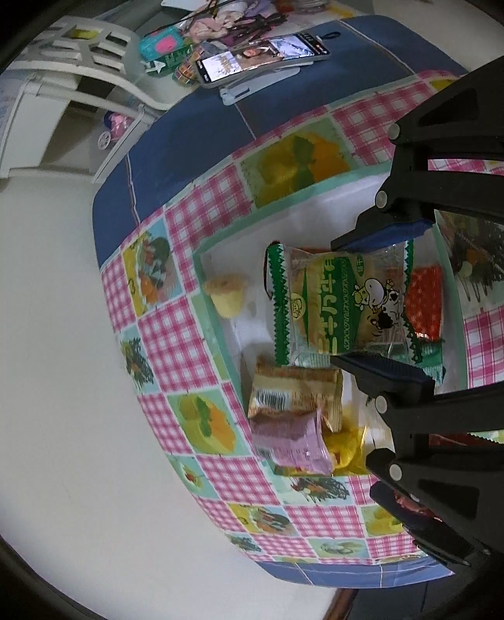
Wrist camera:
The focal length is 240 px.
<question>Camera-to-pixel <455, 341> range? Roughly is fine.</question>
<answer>Roughly 7 inches.</answer>
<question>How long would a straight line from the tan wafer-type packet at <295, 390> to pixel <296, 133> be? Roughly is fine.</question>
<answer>10 inches or so.</answer>
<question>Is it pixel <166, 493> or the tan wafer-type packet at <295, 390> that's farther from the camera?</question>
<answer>My answer is pixel <166, 493>.</answer>
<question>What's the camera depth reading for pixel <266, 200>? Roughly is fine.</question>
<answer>Pixel <266, 200> sits about 9 inches away.</answer>
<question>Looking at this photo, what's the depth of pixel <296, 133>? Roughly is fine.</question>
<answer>8 inches from the camera.</answer>
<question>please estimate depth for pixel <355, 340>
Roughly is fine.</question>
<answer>Close to 4 inches.</answer>
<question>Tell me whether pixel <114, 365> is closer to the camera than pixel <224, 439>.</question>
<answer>No</answer>
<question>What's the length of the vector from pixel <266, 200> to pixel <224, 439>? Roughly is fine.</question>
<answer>Around 13 inches, point to point.</answer>
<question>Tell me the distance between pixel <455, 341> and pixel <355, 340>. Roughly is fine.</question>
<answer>6 inches or so.</answer>
